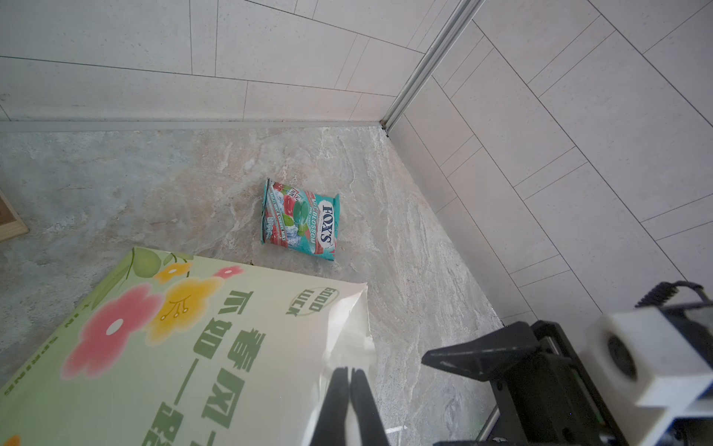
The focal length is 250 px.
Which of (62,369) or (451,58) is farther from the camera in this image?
(451,58)

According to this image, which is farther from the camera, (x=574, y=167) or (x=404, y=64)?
(x=404, y=64)

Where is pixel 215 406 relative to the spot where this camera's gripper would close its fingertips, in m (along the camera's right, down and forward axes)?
(-0.064, 0.029, 0.030)

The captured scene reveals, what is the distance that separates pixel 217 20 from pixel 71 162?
289 mm

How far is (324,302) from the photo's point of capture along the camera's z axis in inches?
5.53

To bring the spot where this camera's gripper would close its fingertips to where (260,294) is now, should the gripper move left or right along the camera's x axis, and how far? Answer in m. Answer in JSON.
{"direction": "left", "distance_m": 0.054}

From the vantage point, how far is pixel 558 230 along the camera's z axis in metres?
0.579

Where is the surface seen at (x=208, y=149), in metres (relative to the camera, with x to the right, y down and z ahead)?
(-0.253, -0.150, 0.458)

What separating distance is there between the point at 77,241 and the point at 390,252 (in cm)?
50.6

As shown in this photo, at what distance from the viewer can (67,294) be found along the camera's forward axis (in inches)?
11.33

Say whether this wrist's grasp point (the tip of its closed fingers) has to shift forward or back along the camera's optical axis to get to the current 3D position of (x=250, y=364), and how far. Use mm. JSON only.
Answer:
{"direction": "forward", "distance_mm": 37}

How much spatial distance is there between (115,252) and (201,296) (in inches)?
9.79

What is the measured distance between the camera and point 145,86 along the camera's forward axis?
41.2 centimetres

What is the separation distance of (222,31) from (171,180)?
0.788 ft

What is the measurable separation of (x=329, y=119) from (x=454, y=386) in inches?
25.84

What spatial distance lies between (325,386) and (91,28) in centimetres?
50.9

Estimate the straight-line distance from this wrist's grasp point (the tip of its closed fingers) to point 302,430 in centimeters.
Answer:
3.7

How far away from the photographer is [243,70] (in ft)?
1.550

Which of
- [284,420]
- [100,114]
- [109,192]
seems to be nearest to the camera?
[284,420]

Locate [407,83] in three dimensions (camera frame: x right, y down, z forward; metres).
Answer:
(0.185, -0.425, 0.740)

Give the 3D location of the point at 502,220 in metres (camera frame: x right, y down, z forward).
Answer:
(0.419, -0.040, 0.663)

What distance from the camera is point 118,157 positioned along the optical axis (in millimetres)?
379

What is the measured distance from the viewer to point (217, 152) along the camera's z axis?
46.2cm

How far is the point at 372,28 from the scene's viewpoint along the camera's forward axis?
1.753ft

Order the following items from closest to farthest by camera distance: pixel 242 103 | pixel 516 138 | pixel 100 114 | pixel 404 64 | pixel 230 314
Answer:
pixel 230 314, pixel 100 114, pixel 242 103, pixel 516 138, pixel 404 64

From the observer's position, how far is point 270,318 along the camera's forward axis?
144 mm
